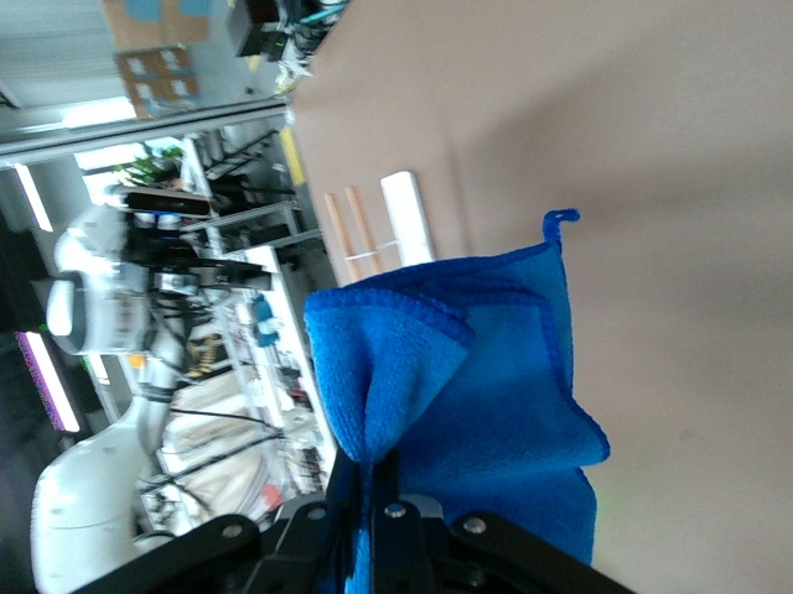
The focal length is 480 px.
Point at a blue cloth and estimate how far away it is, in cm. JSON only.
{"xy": [444, 358], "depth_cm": 14.2}
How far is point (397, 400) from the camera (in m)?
0.139
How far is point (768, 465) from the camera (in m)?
0.434
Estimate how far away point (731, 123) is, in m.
0.376
